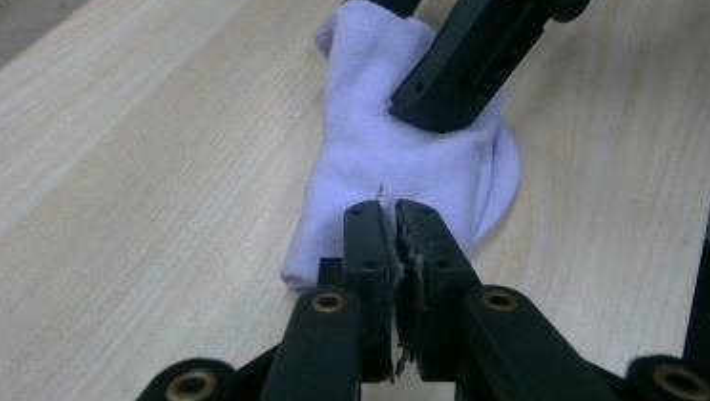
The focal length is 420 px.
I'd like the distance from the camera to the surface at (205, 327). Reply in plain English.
Around 11.5 centimetres.
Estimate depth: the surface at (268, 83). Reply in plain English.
I'd say 15.6 centimetres.
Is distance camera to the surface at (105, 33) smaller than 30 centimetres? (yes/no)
Yes
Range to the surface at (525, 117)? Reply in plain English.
The surface at (525, 117) sits about 15.5 centimetres away.
